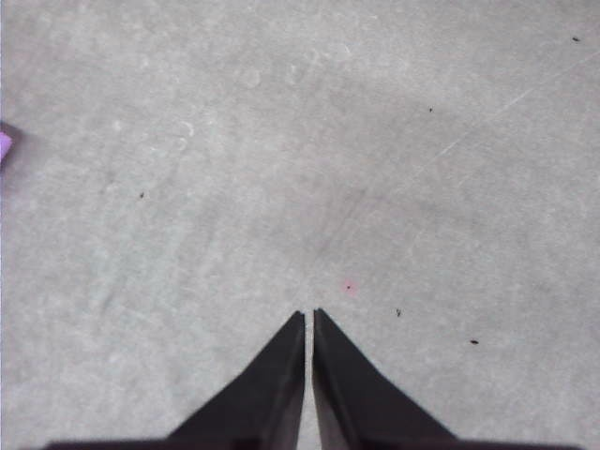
From the viewpoint of this photo, point (537, 303) is 0.292 m away.
The distance from point (232, 22) to point (453, 39) is 0.170 m.
From where the picture was taken, point (453, 39) is about 0.329 m away.
Point (230, 196) is at a depth of 0.301 m.
Point (232, 22) is at a depth of 0.327 m.
The camera is separated from point (446, 344) by 0.285 m.
The picture puts point (532, 133) at a depth of 0.315 m.
